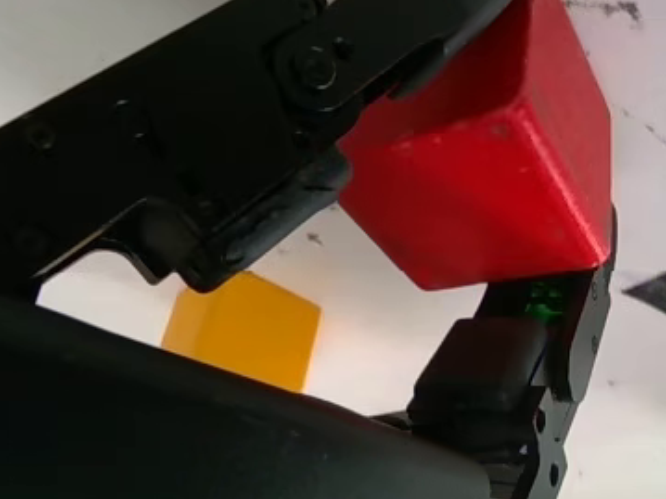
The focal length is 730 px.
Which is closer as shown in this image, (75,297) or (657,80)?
(657,80)

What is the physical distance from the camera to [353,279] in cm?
27.3

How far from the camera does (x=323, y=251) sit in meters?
0.26

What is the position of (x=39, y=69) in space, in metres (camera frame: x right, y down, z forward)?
(-0.079, -0.049, 0.213)

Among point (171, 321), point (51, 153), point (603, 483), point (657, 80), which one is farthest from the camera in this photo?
point (603, 483)

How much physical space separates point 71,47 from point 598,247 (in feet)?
0.48

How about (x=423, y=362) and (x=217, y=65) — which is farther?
(x=423, y=362)

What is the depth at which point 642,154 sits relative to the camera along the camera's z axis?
186 millimetres

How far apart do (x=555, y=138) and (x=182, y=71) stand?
0.213 ft

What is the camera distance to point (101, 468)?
59 millimetres

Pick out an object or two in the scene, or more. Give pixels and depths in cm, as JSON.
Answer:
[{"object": "red block", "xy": [479, 171], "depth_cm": 12.7}]

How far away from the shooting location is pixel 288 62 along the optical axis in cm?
9.0

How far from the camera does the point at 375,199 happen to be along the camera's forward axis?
0.476 ft

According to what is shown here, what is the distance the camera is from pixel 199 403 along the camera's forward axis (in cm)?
6.6

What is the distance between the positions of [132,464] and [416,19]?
0.07 metres

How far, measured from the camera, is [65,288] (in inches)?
13.55

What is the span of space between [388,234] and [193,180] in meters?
0.07

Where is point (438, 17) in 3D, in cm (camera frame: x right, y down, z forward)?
(1.5, -3.2, 10.1)
